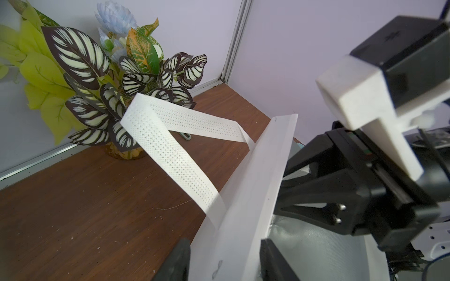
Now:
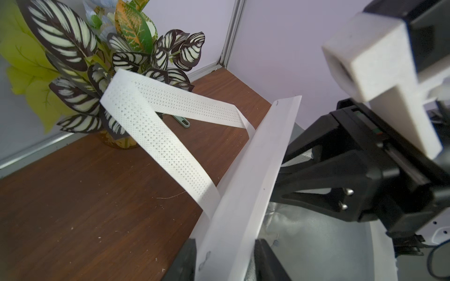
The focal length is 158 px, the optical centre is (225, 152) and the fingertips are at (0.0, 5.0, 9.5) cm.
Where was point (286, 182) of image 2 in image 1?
[285, 195]
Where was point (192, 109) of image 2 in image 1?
[198, 126]
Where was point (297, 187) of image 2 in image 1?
[295, 201]
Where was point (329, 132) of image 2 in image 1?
[324, 150]
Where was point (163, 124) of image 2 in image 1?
[176, 142]
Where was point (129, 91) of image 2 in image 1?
[147, 113]
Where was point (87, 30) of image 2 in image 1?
[101, 54]
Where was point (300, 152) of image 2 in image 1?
[299, 167]
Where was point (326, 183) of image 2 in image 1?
[322, 198]
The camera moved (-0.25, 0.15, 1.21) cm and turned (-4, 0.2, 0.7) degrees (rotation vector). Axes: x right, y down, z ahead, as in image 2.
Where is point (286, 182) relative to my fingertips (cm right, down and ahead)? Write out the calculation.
Same point in image 1: (285, 195)
Lens distortion: small
Corrected for the turn = (285, 195) rotated by (4, -0.2, -0.7) degrees = (284, 183)
Parallax in x = 284 - 286 = -2 px, too small to triangulate
Depth ≈ 13.2 cm
Right of the camera ≈ 5.1 cm
Down from the camera ≈ 2.3 cm
Offset = (right, down, depth) - fingertips = (5.1, 2.3, 13.2) - (0.0, 5.0, 9.5) = (5.1, -2.7, 3.7) cm
Between the fingers? no
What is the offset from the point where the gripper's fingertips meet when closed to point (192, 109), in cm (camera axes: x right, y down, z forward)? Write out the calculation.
Same point in image 1: (198, 126)
Lens distortion: small
Corrected for the turn = (198, 126) rotated by (4, -0.2, -0.7) degrees = (197, 115)
Parallax in y = 115 - 109 = 6 px, too small to triangulate
Depth ≈ 16.9 cm
Right of the camera ≈ -3.5 cm
Down from the camera ≈ -4.3 cm
Offset = (right, down, depth) - fingertips = (-3.5, -4.3, 16.9) - (0.0, 5.0, 9.5) = (-3.5, -9.3, 7.4) cm
Between the fingers? no
